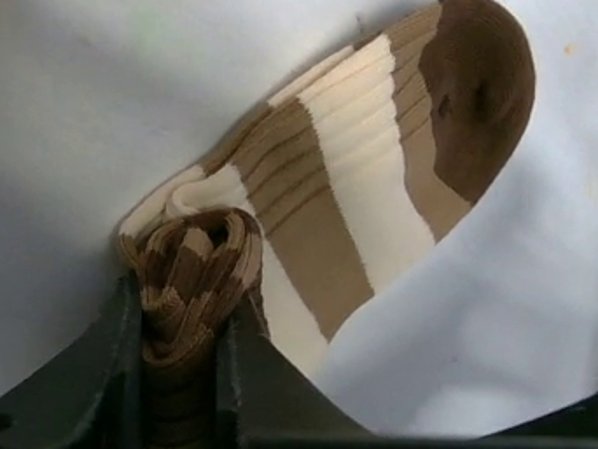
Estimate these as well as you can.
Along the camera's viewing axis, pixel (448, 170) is 0.20 meters out.
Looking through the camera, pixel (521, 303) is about 0.29 meters away.
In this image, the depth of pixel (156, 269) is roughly 0.14 meters.
